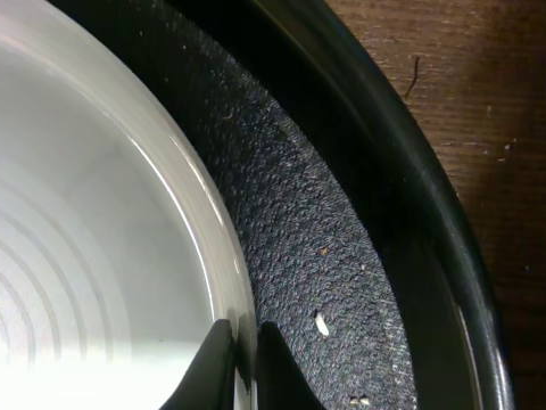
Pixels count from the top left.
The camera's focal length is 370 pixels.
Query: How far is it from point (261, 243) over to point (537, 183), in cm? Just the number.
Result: 7.6
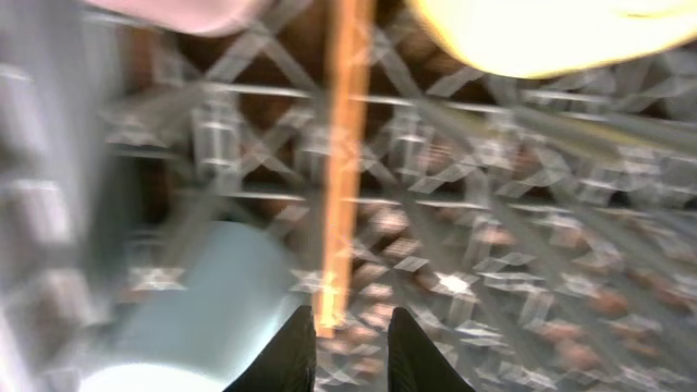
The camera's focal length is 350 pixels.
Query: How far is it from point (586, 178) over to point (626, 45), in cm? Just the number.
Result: 12.6
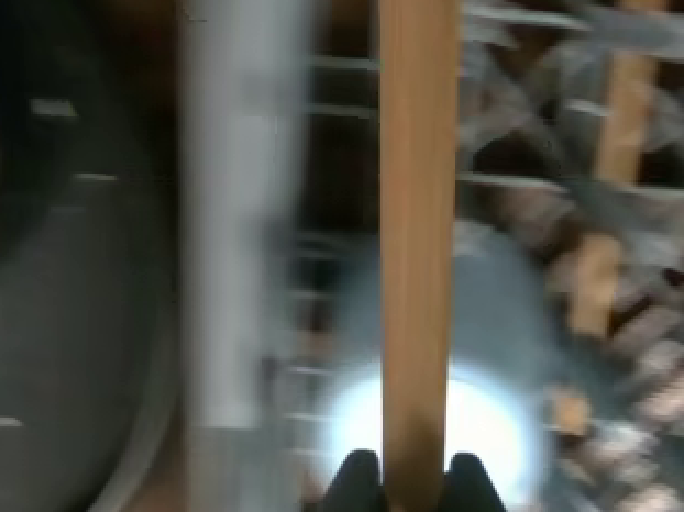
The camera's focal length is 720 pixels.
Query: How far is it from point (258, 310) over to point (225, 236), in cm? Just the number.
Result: 3.2
